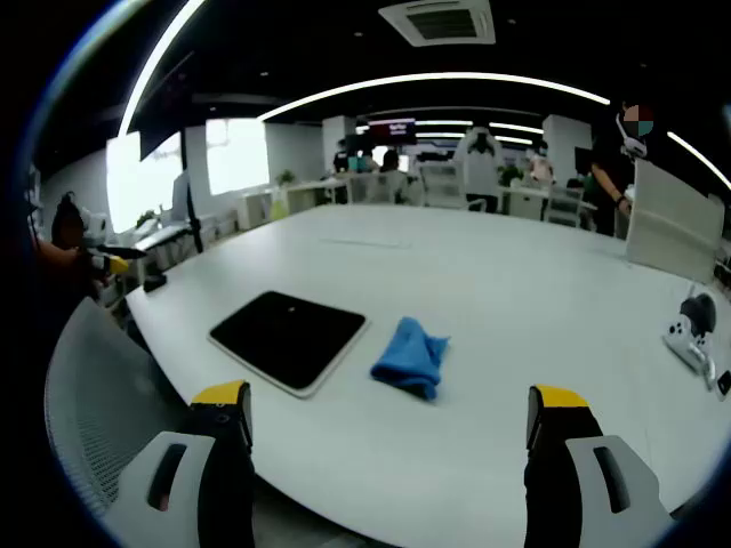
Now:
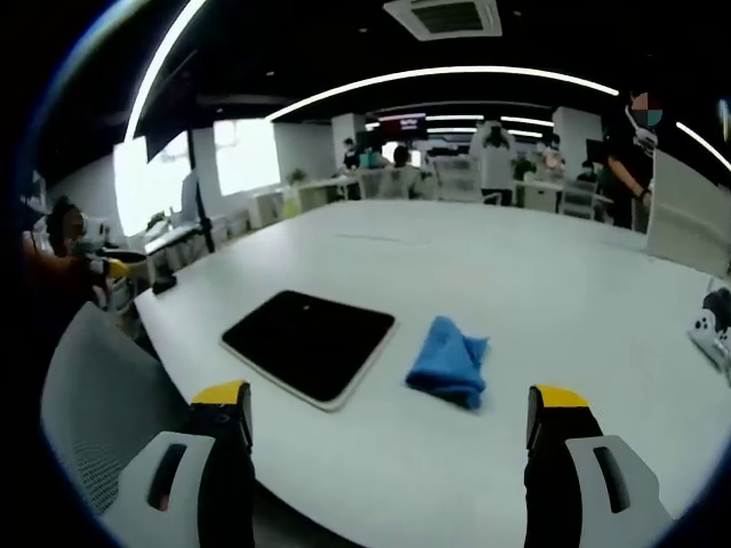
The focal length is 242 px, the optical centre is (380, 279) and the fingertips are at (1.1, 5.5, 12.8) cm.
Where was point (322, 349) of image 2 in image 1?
[300, 345]
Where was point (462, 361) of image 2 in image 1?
[422, 357]
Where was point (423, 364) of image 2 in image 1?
[387, 359]
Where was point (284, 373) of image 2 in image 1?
[265, 365]
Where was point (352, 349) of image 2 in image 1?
[326, 345]
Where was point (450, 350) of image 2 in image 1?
[413, 347]
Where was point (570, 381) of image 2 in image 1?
[551, 379]
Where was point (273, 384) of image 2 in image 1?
[254, 374]
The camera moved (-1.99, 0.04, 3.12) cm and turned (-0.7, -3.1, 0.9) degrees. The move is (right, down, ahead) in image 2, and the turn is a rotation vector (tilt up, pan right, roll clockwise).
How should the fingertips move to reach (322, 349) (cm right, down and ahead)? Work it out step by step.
In image 1: (300, 345)
Lens distortion: small
With the camera's turn undone = (300, 345) rotated by (0.7, 3.1, -0.9) degrees = (316, 342)
Parallax in y = 342 − 349 = -7 px, too small to triangulate
Depth ≈ 27.9 cm
Right of the camera ≈ -7.0 cm
Down from the camera ≈ 8.5 cm
From the fingertips = (right, down, depth) − fingertips = (-7.0, 8.5, 27.9) − (1.1, 5.5, 12.8) = (-8.1, 3.0, 15.1) cm
Would the fingertips close on that exact spot? no
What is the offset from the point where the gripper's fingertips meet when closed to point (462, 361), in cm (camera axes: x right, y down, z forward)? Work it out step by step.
In image 1: (422, 357)
Lens distortion: too large to triangulate
Depth ≈ 21.1 cm
Right of the camera ≈ 7.7 cm
Down from the camera ≈ 7.7 cm
From the fingertips = (right, down, depth) − fingertips = (7.7, 7.7, 21.1) − (1.1, 5.5, 12.8) = (6.6, 2.2, 8.3) cm
Would the fingertips close on that exact spot? no
